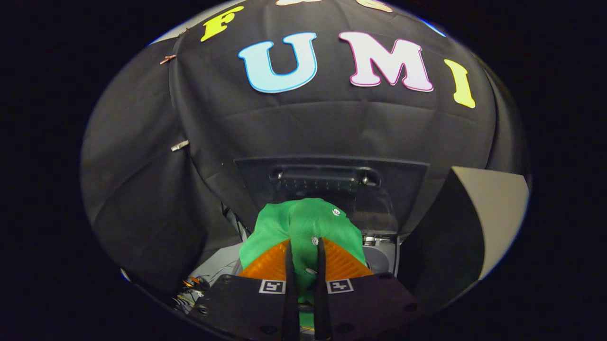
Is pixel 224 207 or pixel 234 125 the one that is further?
pixel 224 207

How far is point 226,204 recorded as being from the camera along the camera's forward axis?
94.5cm

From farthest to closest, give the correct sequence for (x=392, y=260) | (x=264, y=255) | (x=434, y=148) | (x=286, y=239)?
(x=434, y=148), (x=392, y=260), (x=286, y=239), (x=264, y=255)

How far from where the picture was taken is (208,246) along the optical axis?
0.91 metres

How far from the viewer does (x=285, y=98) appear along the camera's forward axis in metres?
0.53

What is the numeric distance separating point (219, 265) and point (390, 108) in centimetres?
148.0

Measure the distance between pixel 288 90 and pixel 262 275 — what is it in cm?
62.3

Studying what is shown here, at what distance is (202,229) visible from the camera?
2.857 ft

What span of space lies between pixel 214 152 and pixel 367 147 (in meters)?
0.78

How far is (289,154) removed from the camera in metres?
0.68

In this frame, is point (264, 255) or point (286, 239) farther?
point (286, 239)

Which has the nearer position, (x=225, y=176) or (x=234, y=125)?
(x=234, y=125)

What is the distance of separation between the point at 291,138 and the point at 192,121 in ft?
1.92

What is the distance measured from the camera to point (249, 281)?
63 mm

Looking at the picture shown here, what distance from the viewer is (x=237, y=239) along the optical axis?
102.9 cm

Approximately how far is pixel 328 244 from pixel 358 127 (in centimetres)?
55.4

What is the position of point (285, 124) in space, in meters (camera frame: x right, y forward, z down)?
(-0.088, 0.593, -0.246)

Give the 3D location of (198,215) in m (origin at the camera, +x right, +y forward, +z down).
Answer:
(-0.747, 0.843, 0.304)

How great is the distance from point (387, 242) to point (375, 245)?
1.28 inches

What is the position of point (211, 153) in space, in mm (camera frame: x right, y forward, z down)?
(-546, 754, -153)

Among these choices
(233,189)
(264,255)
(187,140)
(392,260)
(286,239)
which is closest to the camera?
(264,255)

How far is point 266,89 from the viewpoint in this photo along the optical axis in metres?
0.51

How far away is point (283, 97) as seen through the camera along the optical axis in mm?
524
